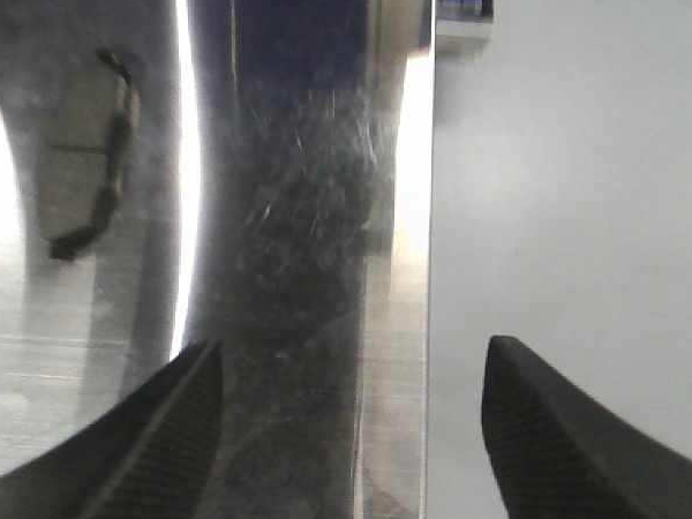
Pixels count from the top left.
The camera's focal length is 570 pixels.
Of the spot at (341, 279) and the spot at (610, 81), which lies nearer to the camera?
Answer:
spot at (341, 279)
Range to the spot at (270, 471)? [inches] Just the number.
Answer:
10.4
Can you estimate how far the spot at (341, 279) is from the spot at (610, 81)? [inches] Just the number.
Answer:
38.1
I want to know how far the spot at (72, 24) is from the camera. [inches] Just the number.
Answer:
12.7
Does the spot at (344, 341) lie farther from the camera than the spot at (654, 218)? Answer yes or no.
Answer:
No.
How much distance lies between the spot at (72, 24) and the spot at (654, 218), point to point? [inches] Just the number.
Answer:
39.1
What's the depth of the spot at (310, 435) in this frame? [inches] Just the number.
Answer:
10.5
